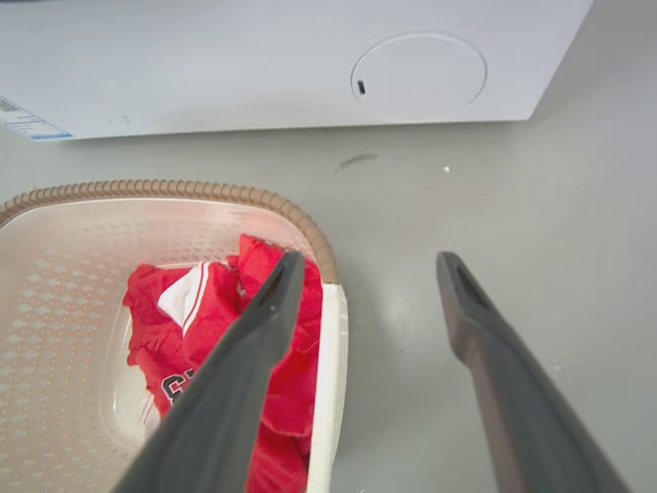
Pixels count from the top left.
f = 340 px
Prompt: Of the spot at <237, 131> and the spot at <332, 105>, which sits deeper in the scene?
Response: the spot at <237, 131>

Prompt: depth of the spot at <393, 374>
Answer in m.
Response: 0.317 m

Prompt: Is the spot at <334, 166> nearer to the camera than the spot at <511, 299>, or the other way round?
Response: the spot at <511, 299>

